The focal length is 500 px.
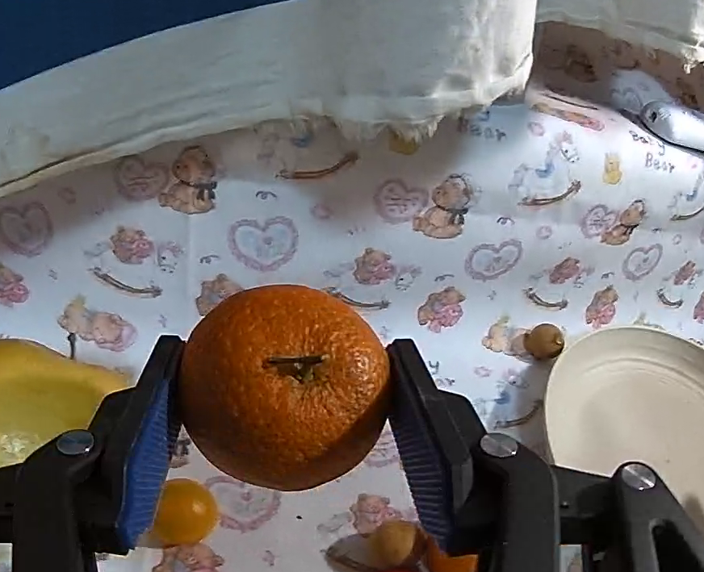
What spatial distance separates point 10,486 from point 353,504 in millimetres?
175

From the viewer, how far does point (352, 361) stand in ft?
0.342

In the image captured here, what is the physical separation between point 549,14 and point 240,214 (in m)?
0.180

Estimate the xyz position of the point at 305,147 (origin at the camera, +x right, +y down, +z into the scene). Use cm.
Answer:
(-2.1, -6.6, 22.8)

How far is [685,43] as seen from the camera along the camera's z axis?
16.3 centimetres

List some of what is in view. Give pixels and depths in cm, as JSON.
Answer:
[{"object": "waxy yellow apple", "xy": [18, 405], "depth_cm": 13.1}, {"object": "smooth yellow cherry tomato", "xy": [185, 511], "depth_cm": 17.7}, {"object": "printed cloth", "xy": [284, 240], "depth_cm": 25.6}, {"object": "small tan oval fruit", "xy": [393, 542], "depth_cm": 18.3}]

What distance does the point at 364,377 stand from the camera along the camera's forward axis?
0.341 ft

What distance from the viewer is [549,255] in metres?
0.289

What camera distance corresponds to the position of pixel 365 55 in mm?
136

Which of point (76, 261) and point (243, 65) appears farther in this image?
point (76, 261)

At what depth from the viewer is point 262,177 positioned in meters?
0.234

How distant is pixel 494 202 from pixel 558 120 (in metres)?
0.062

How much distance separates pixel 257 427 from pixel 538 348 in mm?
253

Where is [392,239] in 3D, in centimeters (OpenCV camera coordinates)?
(2.2, -2.4, 26.2)

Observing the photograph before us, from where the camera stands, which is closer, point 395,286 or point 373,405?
point 373,405

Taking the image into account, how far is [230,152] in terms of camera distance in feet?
0.737

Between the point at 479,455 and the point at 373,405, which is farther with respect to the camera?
the point at 373,405

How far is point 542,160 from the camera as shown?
0.818 feet
